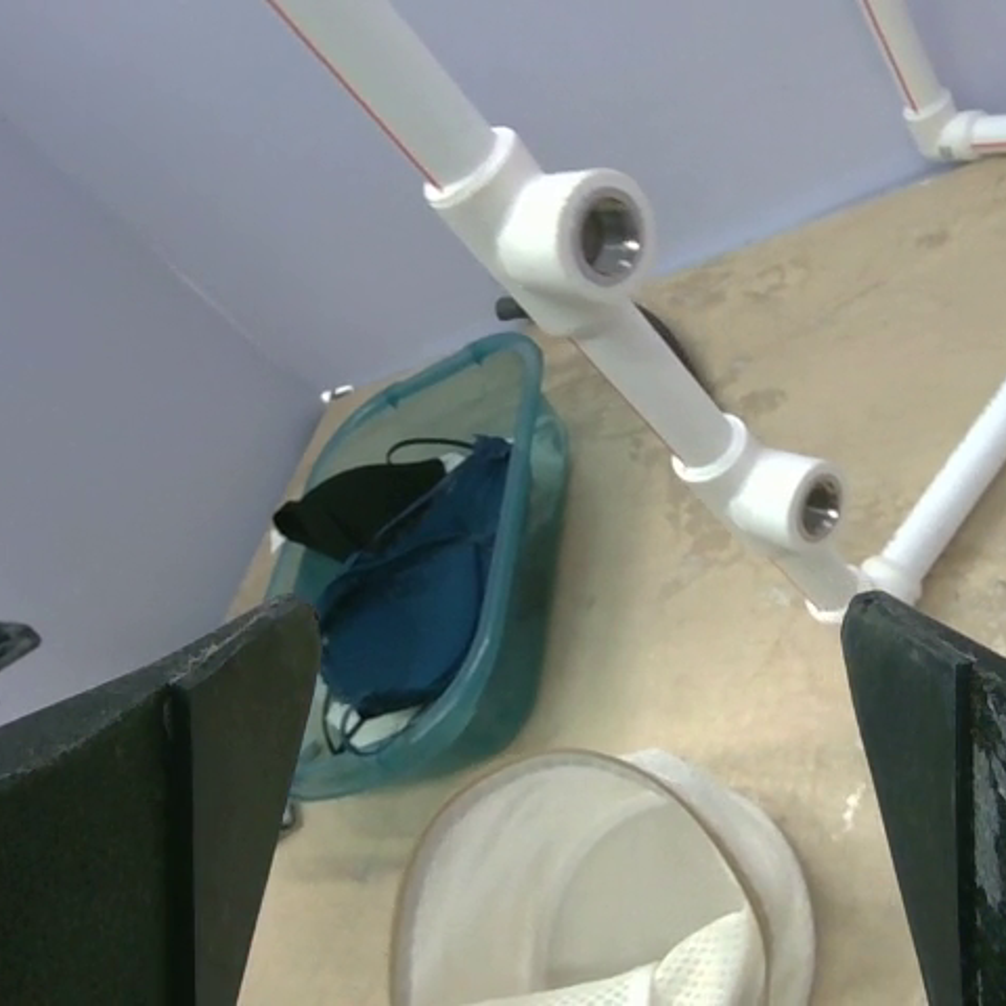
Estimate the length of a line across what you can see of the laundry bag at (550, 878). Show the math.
Actual size ~ 16.9 cm
Opposite edges: (405, 878), (801, 878)
Size in the image = 801 - 405 = 396 px
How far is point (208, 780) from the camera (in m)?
0.107
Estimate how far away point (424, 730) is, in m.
0.511
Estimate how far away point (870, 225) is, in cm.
67.2
